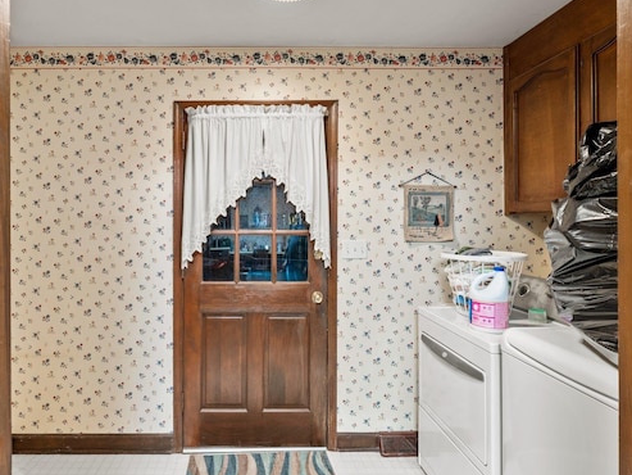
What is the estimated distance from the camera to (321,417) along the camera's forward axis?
257 cm

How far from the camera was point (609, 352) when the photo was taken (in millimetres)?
1334

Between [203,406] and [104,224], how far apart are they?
1258mm

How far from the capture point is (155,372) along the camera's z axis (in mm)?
2464

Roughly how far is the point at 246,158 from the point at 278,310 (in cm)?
95

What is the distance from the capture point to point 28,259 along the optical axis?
7.89ft

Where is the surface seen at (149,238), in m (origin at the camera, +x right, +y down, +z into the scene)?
(-1.01, 0.00, 2.44)

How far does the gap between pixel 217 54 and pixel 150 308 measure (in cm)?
158

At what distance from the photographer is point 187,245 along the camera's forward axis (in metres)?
2.45

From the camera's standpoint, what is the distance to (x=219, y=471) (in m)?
2.30

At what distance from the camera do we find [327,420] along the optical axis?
101 inches

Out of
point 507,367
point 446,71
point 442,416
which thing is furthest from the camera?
point 446,71

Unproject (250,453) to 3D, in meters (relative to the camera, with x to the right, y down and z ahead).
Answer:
(-0.40, 1.29, 2.49)

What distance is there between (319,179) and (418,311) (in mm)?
970

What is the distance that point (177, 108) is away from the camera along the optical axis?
245 centimetres

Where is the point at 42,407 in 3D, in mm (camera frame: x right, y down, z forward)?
(-1654, 1027, 2448)

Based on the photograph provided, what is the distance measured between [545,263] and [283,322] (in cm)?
158

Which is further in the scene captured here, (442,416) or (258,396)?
(258,396)

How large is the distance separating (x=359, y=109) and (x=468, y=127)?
2.24 ft

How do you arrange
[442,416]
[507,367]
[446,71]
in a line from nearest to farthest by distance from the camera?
[507,367]
[442,416]
[446,71]

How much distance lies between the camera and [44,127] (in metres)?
2.38

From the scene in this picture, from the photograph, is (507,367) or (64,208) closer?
(507,367)

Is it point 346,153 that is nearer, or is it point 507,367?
point 507,367
